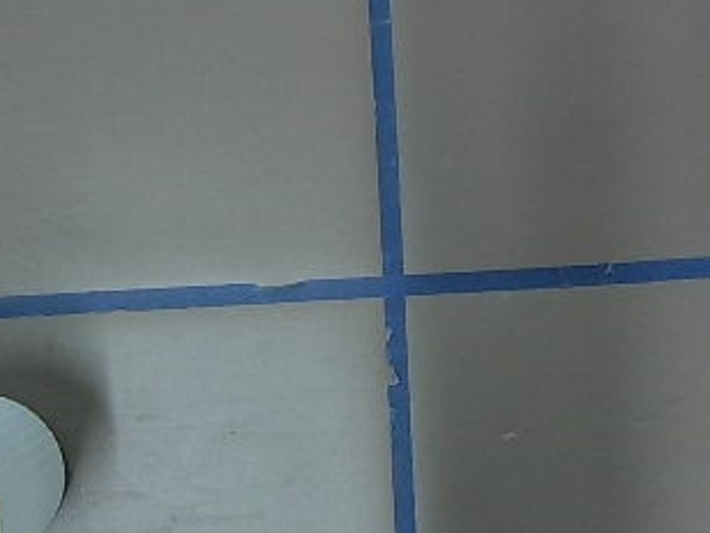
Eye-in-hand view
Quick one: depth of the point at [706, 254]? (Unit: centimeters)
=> ~49.3 centimeters.
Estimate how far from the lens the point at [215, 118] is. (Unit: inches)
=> ~19.5 inches.
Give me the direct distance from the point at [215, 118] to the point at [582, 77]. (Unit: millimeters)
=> ~170 millimeters.
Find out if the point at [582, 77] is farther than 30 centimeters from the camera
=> Yes.
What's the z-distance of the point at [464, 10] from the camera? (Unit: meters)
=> ~0.490 meters.
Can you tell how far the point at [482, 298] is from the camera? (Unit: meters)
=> ~0.496 meters.
